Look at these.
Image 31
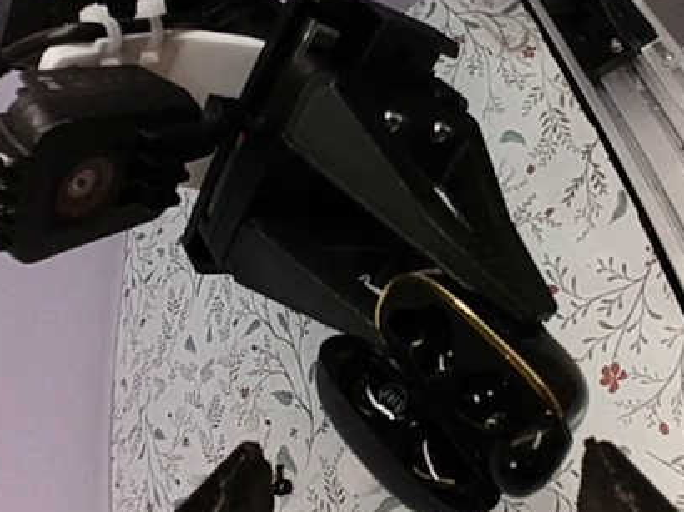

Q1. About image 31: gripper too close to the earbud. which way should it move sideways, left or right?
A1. left

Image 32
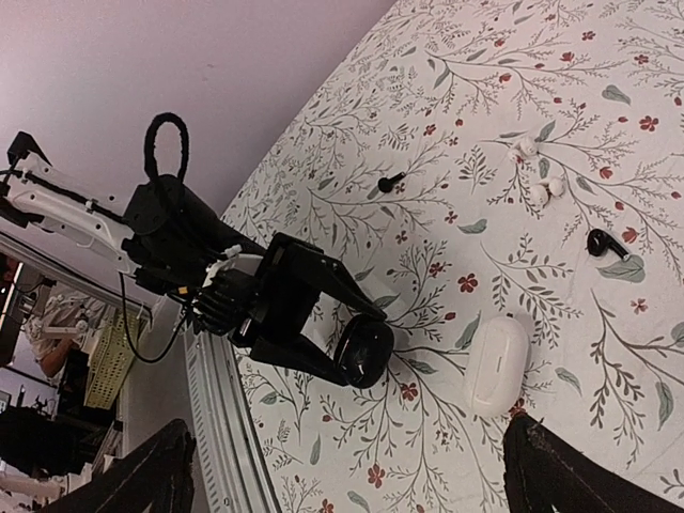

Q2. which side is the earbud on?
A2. right

